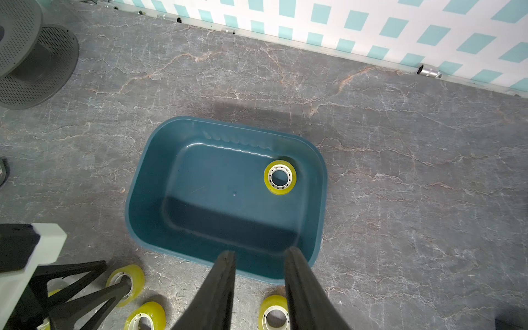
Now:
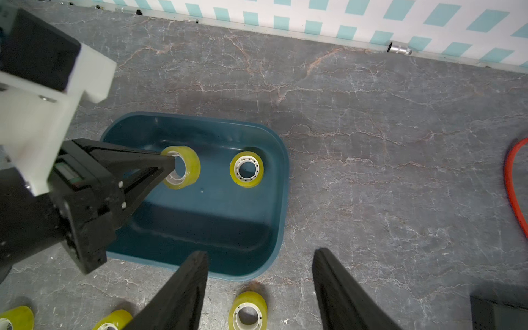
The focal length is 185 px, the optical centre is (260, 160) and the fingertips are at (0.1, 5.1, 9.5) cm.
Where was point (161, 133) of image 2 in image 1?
[197, 136]
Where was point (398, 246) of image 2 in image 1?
[424, 263]
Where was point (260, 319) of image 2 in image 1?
[288, 323]
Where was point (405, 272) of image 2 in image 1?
[430, 290]
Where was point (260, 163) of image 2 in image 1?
[293, 172]
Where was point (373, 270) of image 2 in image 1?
[399, 285]
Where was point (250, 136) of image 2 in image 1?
[285, 146]
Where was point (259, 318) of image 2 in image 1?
[286, 322]
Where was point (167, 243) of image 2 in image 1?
[200, 241]
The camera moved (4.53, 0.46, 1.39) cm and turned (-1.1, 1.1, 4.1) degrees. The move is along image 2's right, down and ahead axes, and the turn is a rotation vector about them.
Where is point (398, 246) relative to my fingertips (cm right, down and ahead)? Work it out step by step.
Match in image 1: (424, 263)
Lens distortion: small
With the camera's turn undone = (424, 263) rotated by (1.1, -1.1, -4.1) degrees = (423, 245)
Shift in x = 423 - 398 = 25 px
Pixels from centre = 423 - 260 = 163 px
Depth = (focal length * move right - pixels from centre * move ahead) / shift = (185 * 4.53 - 163 * 1.39) / 25 = (838.05 - 226.57) / 25 = 611.48 / 25 = 24.5 cm
Right of the camera: about 18.4 cm
Down from the camera: about 10.6 cm
From the fingertips = (right, down, depth) - fingertips = (18.4, 10.6, 24.5) - (0.1, 5.1, 9.5) = (18.3, 5.5, 15.0) cm
Between the fingers? no
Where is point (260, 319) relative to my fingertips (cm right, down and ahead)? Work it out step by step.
Match in image 1: (288, 323)
Lens distortion: small
With the camera's turn undone = (288, 323) rotated by (1.1, -1.1, -4.1) degrees = (295, 314)
Shift in x = 295 - 260 = 35 px
Pixels from centre = 295 - 260 = 35 px
Depth = (focal length * move right - pixels from centre * move ahead) / shift = (185 * 4.53 - 35 * 1.39) / 35 = (838.05 - 48.65) / 35 = 789.4 / 35 = 22.6 cm
Right of the camera: about 0.0 cm
Down from the camera: about 18.2 cm
From the fingertips = (right, down, depth) - fingertips = (0.0, 18.2, 22.6) - (0.1, 5.1, 9.5) = (-0.1, 13.1, 13.1) cm
Between the fingers? no
